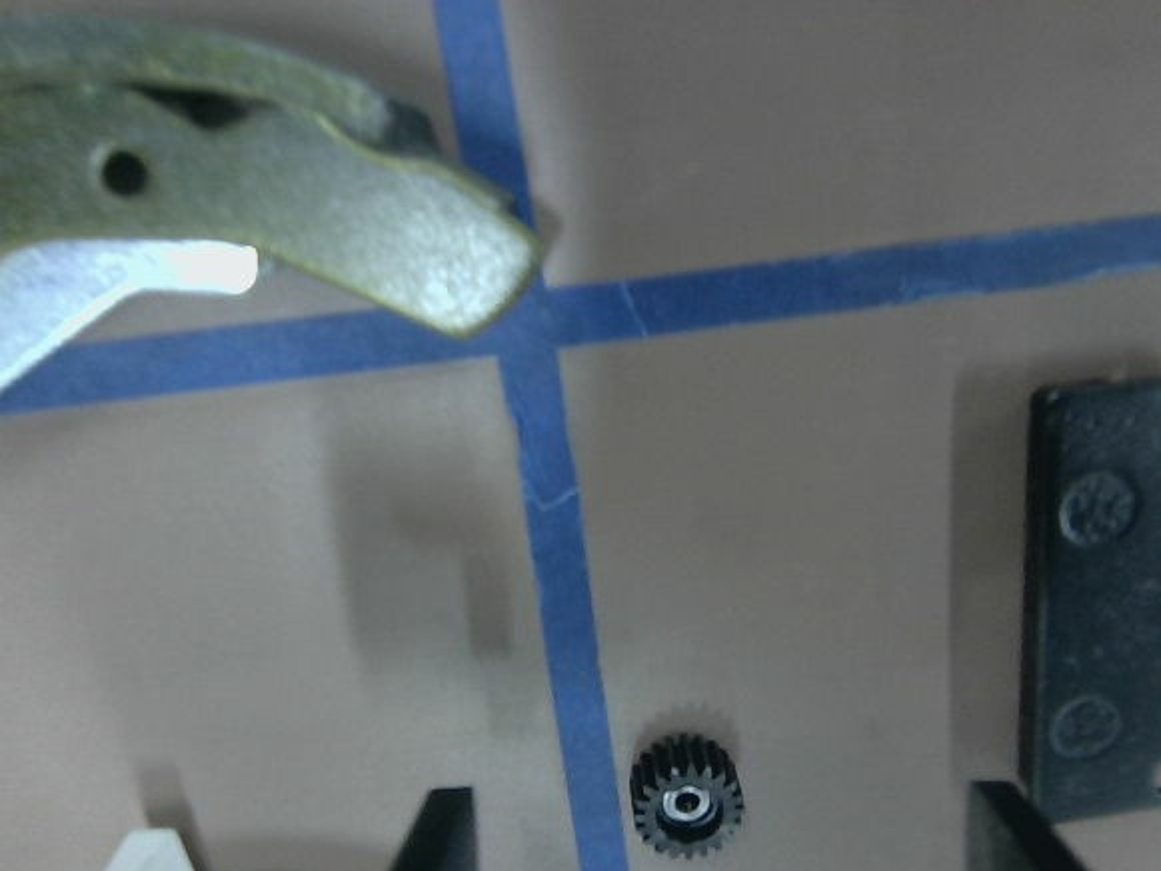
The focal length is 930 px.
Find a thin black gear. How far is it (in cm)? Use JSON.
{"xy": [686, 788], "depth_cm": 18.0}
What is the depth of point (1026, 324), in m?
0.164
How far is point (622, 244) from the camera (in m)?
0.154
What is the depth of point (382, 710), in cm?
17.9
